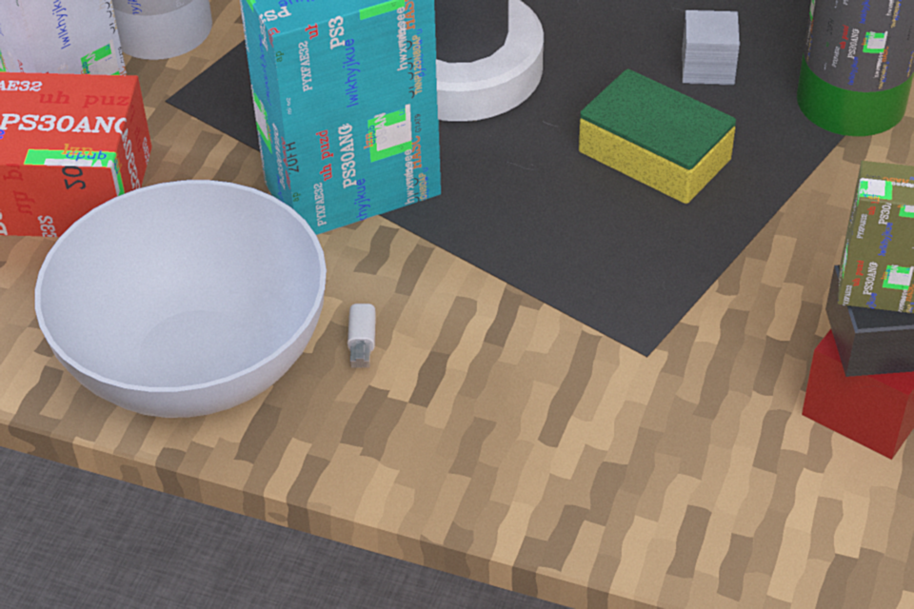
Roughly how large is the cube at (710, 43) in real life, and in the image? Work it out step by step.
Actual size ≈ 5.0 cm
Opposite edges: (709, 83), (711, 12)
Apparent size = √((711 − 709)² + (83 − 12)²) = 71 px
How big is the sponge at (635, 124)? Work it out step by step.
Actual size ≈ 9.8 cm
Opposite edges: (589, 102), (721, 166)
Apparent size = √((721 − 589)² + (166 − 102)²) = 147 px
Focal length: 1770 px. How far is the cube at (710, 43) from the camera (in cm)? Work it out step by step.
Depth = focal length × actual size / apparent size = 1770 × 5.0 / 71 = 124.6 cm
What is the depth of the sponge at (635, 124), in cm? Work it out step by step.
Depth = focal length × actual size / apparent size = 1770 × 9.8 / 147 = 118.0 cm
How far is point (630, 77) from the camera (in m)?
1.21
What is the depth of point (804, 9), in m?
1.31
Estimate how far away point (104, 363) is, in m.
1.07
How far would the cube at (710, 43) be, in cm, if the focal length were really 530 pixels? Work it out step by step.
Depth = focal length × actual size / apparent size = 530 × 5.0 / 71 = 37.3 cm
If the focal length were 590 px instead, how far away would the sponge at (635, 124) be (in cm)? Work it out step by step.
Depth = focal length × actual size / apparent size = 590 × 9.8 / 147 = 39.3 cm
